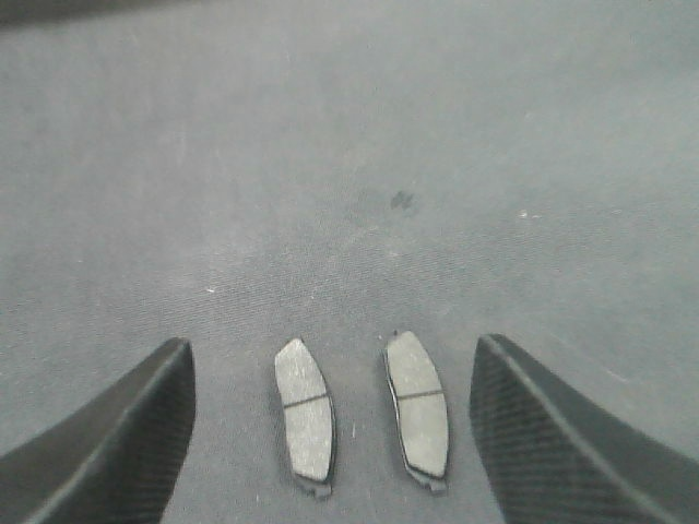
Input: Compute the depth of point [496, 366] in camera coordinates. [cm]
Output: About 10.9 centimetres.
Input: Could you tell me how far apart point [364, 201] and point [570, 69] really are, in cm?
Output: About 27.5 centimetres.
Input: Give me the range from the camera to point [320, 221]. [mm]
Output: About 483 millimetres.
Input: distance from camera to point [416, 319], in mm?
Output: About 419 millimetres.
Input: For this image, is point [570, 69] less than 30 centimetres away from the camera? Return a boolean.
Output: False
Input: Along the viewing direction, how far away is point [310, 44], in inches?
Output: About 25.0 inches.
